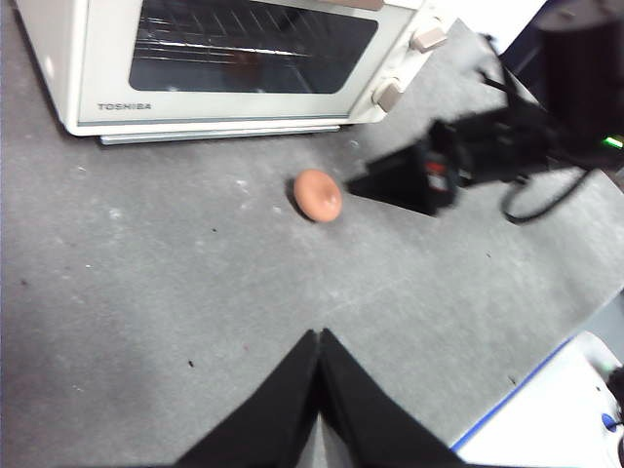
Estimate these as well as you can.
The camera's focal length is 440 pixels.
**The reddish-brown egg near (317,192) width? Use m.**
About 0.046m

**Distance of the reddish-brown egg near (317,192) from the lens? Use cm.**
About 44.0cm

